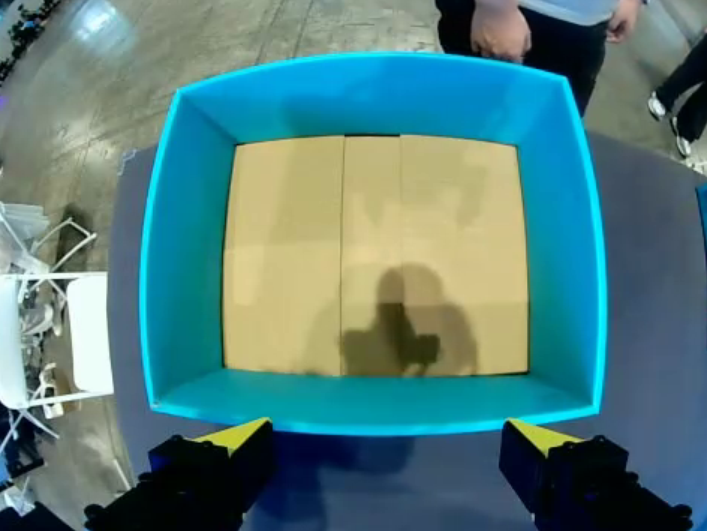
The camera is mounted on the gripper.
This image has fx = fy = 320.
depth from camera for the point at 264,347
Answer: around 34.2cm
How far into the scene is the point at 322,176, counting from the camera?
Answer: around 35.9cm
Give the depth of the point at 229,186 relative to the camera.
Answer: around 37.1cm
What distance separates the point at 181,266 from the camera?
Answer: around 28.0cm
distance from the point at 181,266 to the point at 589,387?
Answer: around 37.7cm
